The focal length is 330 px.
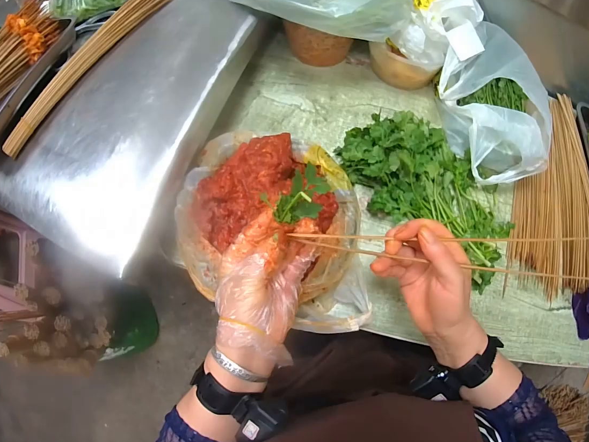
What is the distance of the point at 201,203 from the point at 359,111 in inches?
11.60

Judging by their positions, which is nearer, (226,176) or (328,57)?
(226,176)

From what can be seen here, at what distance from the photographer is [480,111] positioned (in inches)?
16.18

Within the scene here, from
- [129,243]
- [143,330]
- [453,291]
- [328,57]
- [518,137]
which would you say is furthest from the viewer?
[143,330]

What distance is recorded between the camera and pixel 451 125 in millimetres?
472

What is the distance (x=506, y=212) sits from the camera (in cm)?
44.5

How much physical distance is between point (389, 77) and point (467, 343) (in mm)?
431

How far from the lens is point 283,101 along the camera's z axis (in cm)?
51.3

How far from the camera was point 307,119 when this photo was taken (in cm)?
50.3

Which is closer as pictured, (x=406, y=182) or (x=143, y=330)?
(x=406, y=182)

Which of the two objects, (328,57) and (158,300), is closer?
(328,57)

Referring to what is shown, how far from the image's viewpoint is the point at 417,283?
0.32 metres

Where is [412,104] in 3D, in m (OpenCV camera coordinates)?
(0.202, -0.197, 0.513)

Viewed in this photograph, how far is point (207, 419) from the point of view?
0.27 meters

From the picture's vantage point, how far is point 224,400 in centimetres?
27.2

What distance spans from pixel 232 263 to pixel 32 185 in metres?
0.32

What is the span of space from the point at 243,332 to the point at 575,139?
2.200ft

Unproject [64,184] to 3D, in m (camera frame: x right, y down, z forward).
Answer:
(-0.294, -0.039, 0.343)

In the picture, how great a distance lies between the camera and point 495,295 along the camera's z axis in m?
0.41

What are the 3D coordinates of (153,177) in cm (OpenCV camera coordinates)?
(-16.1, -4.7, 34.8)

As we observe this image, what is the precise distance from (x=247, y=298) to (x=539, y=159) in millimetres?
436

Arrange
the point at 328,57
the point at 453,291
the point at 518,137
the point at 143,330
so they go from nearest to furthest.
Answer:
the point at 453,291, the point at 518,137, the point at 328,57, the point at 143,330

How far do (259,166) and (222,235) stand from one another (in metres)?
0.09
